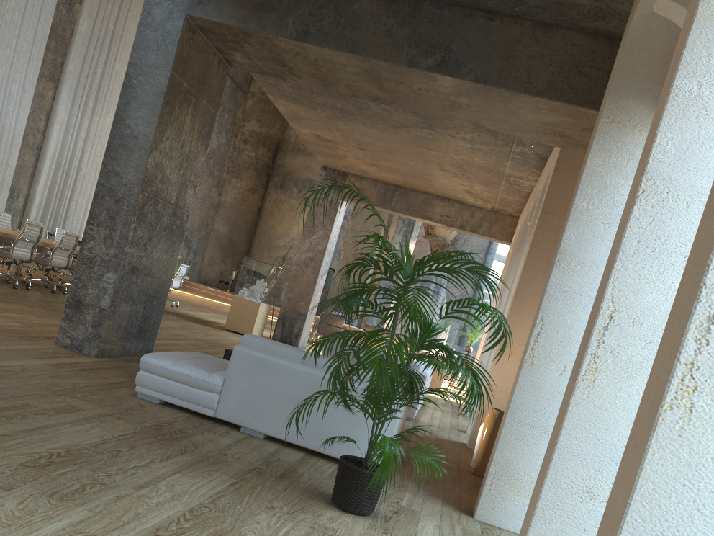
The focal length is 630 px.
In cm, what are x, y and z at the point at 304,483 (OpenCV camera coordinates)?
(-33, 134, 382)

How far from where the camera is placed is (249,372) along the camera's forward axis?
15.4 feet

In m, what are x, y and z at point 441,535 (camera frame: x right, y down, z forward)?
(0.50, 1.56, 3.54)

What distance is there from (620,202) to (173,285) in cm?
1215

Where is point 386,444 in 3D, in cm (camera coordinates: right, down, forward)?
(16, 93, 327)

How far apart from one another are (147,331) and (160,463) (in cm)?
360

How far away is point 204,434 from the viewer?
14.1ft

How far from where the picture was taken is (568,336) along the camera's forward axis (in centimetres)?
415

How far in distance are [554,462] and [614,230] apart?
2.35m

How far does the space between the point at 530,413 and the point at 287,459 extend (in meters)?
1.68

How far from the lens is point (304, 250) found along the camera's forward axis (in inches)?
539

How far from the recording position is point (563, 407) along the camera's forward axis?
234cm

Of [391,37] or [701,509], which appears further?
[391,37]

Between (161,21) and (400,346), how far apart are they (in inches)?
174

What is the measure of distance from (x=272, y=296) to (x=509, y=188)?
24633mm

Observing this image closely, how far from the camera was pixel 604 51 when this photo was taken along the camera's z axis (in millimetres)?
5499

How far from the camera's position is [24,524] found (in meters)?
2.26

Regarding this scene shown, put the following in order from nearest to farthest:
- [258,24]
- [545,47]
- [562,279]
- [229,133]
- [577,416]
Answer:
[577,416], [562,279], [545,47], [258,24], [229,133]

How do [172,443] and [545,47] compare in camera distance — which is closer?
[172,443]

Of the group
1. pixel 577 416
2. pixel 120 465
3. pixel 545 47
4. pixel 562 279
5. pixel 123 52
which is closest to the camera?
pixel 577 416

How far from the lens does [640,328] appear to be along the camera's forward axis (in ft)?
7.44

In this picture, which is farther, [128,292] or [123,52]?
[123,52]

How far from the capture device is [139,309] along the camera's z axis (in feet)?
21.4
